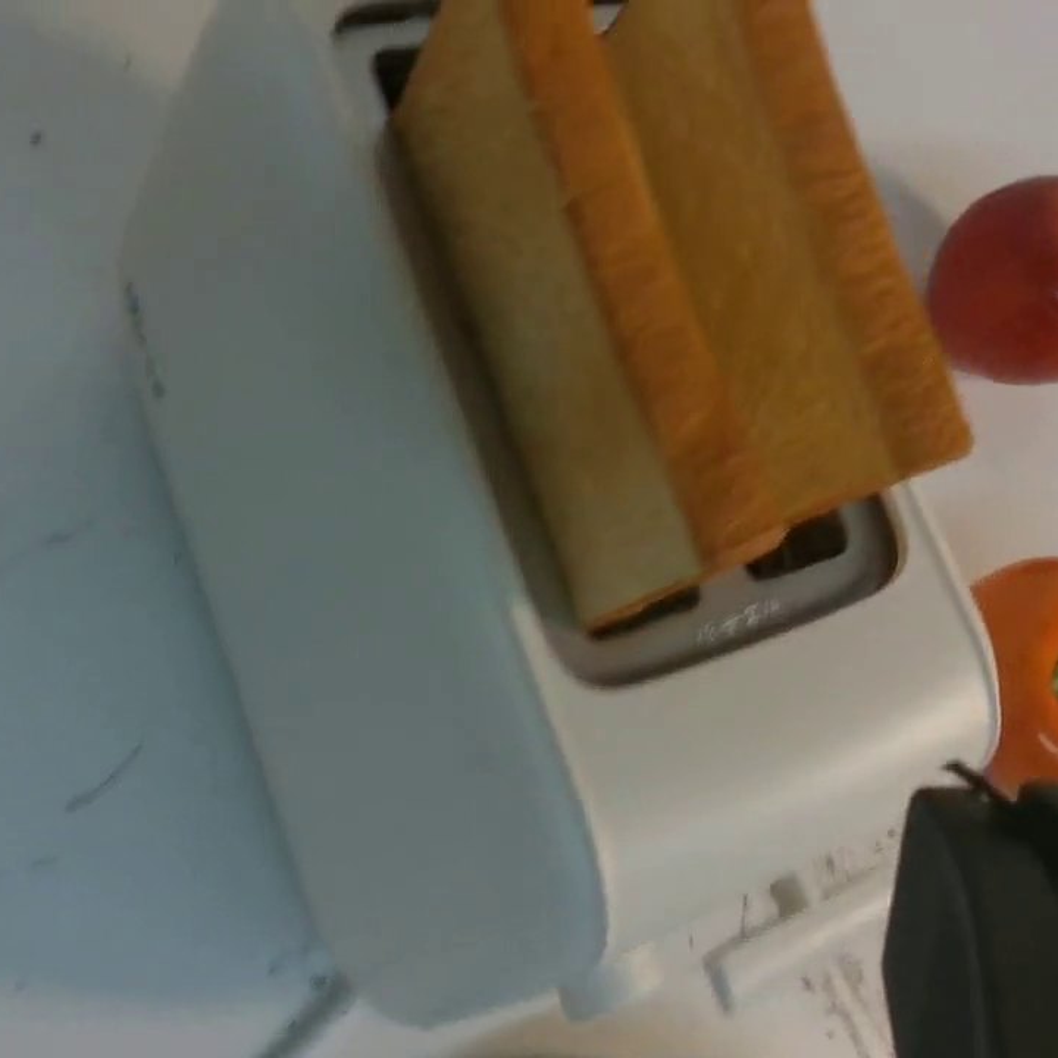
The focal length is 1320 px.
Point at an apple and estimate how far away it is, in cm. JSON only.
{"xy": [1041, 262], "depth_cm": 49.9}
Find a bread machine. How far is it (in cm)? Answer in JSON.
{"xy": [544, 781], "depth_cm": 23.0}
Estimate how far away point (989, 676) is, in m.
0.286
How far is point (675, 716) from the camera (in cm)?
24.7
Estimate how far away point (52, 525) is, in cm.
37.0
